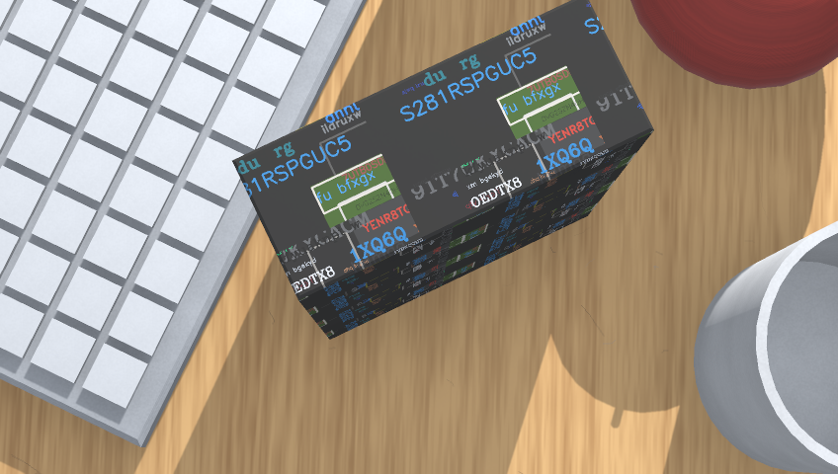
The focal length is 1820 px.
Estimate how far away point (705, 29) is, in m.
0.563
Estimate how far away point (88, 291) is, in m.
0.598
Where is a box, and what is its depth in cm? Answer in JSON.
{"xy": [448, 167], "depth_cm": 44.6}
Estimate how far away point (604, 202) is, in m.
0.619
